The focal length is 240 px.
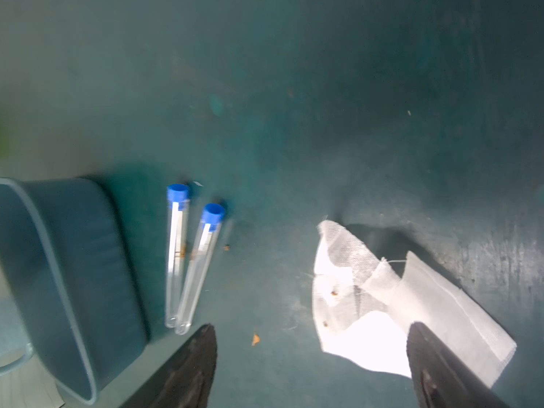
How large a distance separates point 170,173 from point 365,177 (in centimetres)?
18.7

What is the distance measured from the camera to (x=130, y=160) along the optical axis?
283 mm

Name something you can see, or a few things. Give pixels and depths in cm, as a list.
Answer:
- crumpled white gauze wipe [384,301]: 14.7 cm

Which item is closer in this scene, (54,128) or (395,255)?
(395,255)

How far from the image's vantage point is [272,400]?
0.244m

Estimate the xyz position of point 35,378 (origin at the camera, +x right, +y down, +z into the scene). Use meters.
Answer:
(-0.521, 0.362, 0.637)

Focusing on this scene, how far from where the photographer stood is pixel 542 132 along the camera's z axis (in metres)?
0.096

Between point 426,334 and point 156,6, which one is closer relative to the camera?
point 426,334

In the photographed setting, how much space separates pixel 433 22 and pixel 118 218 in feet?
1.157

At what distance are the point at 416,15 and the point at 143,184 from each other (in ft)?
0.897

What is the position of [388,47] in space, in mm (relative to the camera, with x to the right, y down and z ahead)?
(64, -80, 125)

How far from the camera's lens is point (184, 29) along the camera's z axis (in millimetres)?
203

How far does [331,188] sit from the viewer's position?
0.162 m

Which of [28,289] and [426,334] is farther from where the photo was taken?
[28,289]

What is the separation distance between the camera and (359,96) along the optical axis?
0.139m

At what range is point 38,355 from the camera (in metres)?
0.368

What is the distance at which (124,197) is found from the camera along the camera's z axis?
30.4cm

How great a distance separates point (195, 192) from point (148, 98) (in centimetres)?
9.3
